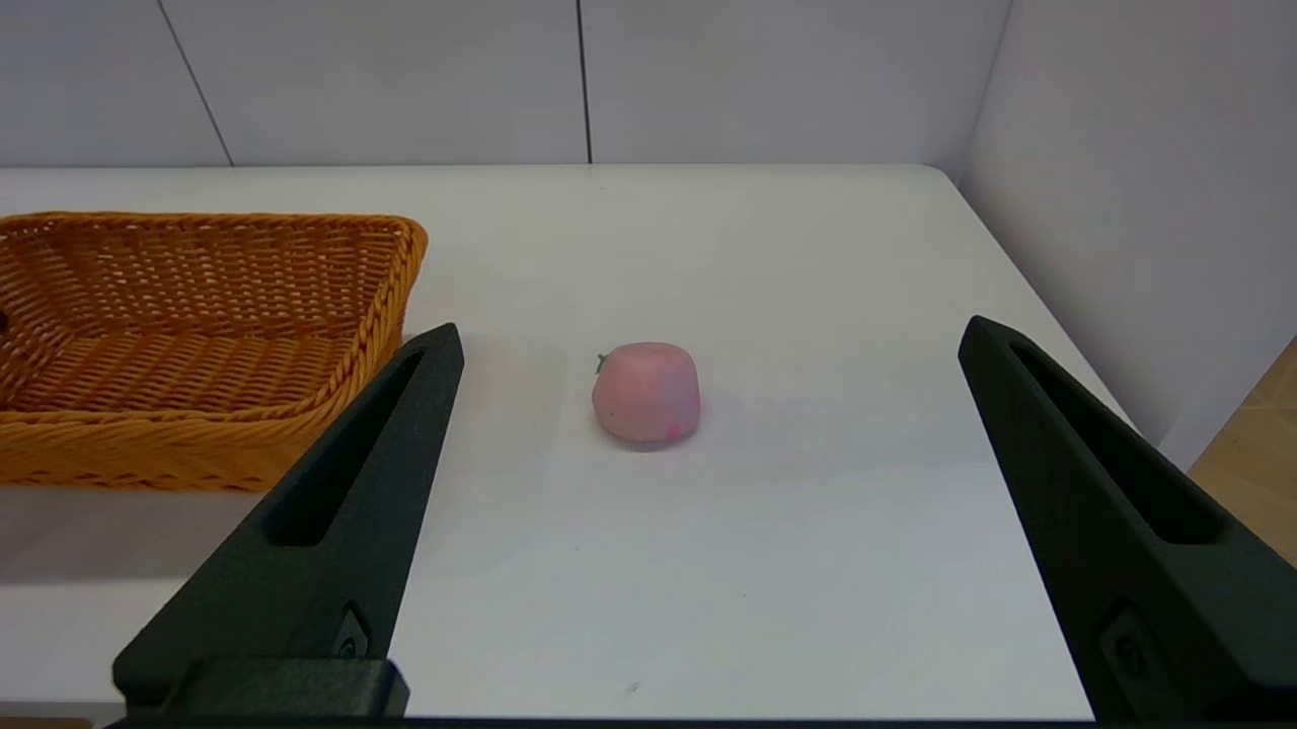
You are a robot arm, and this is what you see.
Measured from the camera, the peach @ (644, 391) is 381 mm away.
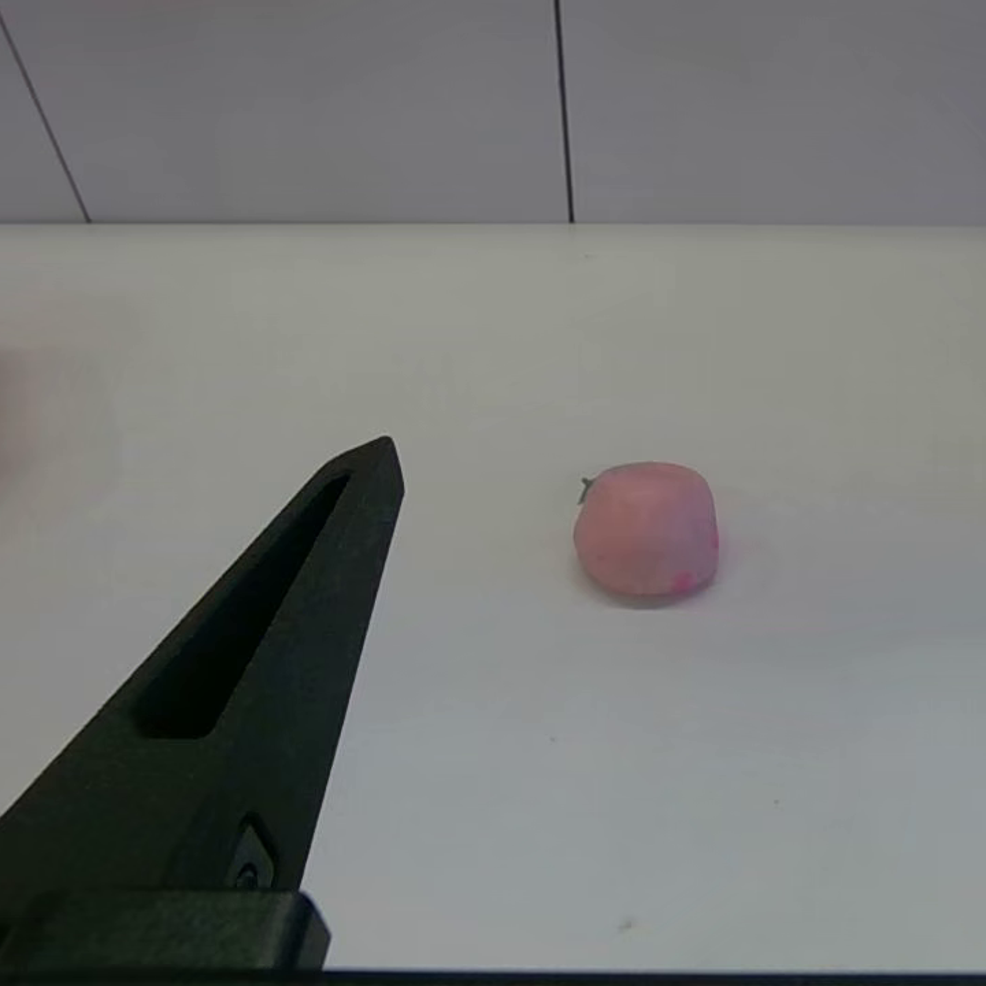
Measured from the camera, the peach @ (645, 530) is 381 mm away.
